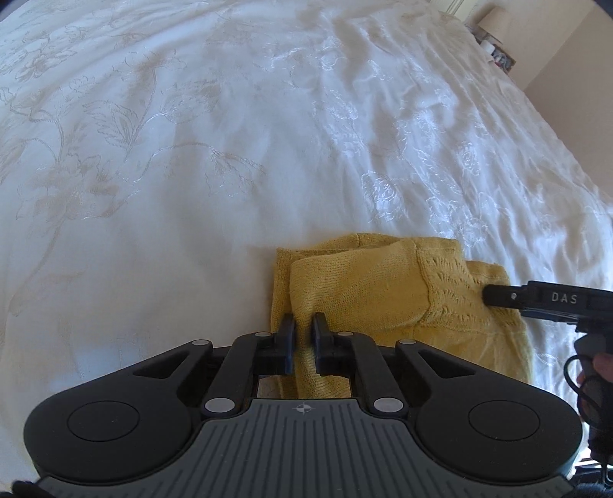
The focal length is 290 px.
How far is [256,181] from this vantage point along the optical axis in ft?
0.594

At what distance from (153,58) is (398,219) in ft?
0.900

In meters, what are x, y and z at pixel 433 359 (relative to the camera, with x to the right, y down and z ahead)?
(0.042, 0.033, 0.084)

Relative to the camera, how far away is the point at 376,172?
0.735 ft

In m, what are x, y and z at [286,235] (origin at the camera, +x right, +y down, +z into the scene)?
(-0.012, -0.014, 0.173)

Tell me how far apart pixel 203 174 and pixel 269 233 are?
0.058 metres

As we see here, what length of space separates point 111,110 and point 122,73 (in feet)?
0.191

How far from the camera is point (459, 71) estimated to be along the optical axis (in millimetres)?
523

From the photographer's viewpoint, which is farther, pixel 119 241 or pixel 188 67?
pixel 188 67

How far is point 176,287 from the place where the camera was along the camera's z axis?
140 millimetres

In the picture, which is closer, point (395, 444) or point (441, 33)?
point (395, 444)

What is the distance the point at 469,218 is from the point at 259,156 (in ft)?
0.667

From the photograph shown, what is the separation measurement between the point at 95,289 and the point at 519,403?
0.182 meters

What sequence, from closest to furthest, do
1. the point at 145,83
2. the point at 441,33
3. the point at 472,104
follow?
the point at 145,83, the point at 472,104, the point at 441,33

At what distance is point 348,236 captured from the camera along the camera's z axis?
0.599 feet

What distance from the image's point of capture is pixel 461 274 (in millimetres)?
187

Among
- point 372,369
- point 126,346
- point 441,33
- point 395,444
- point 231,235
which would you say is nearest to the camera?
point 395,444

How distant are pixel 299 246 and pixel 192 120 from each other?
12.5 cm

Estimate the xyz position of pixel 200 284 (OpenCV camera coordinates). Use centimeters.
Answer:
(-5.6, 1.4, 14.5)

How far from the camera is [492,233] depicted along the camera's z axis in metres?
0.256

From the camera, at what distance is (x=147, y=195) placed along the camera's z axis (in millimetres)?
153

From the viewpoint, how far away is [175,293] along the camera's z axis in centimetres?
13.9

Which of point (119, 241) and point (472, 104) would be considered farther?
point (472, 104)
